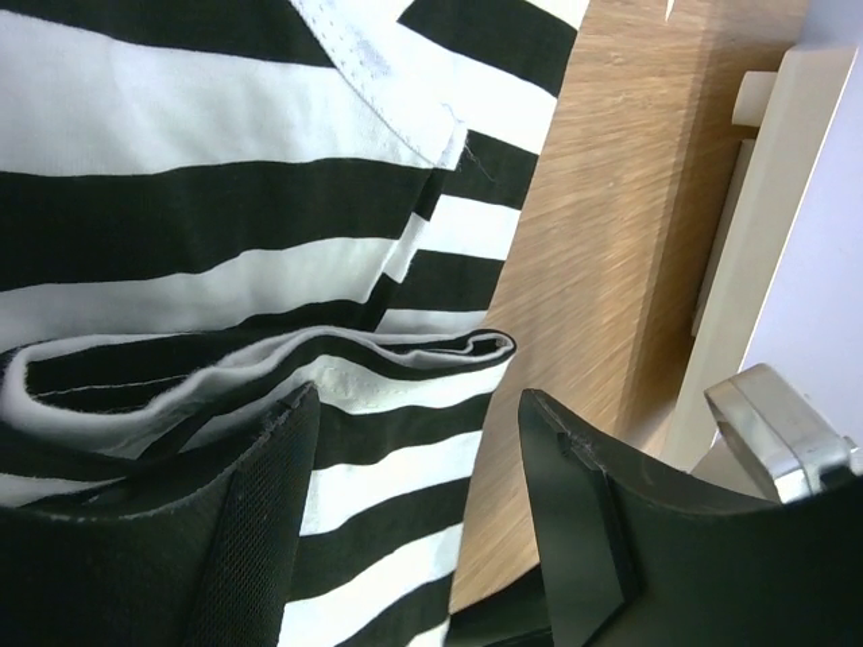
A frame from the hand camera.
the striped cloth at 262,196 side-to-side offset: Left 3.5 centimetres.
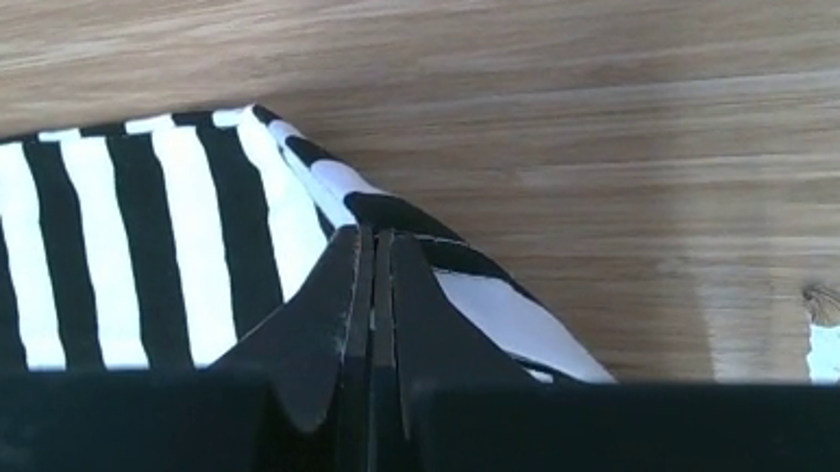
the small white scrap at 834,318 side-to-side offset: Right 9.6 centimetres.
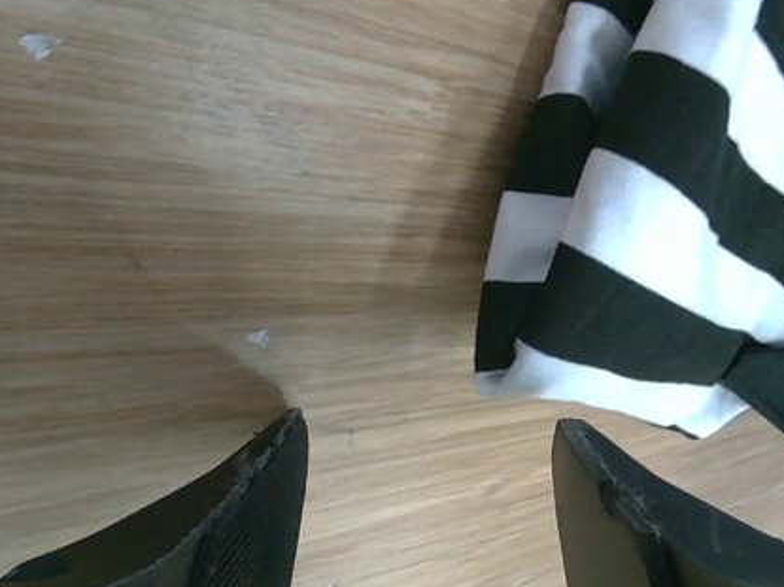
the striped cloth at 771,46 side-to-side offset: Right 7.7 centimetres.
